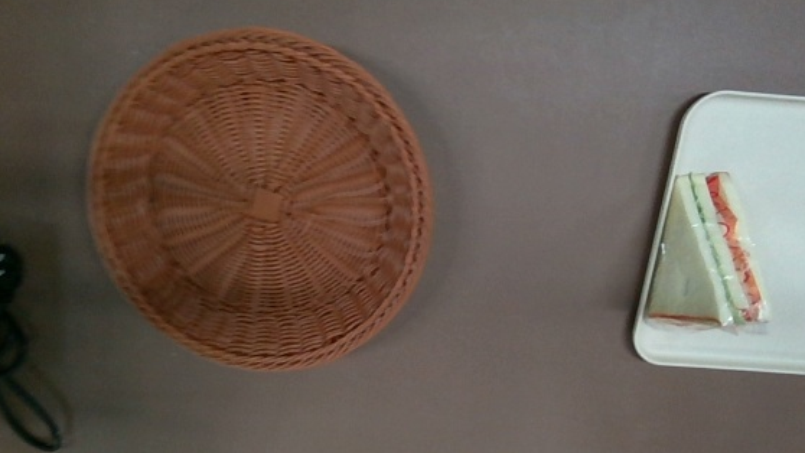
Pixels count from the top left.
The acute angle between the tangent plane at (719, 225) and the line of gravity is 41 deg.
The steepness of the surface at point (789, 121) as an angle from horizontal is 1 deg.
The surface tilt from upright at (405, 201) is 33 deg.
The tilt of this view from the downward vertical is 12 deg.
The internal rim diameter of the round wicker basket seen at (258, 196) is 0.28 meters.
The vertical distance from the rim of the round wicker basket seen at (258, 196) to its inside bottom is 0.05 meters.
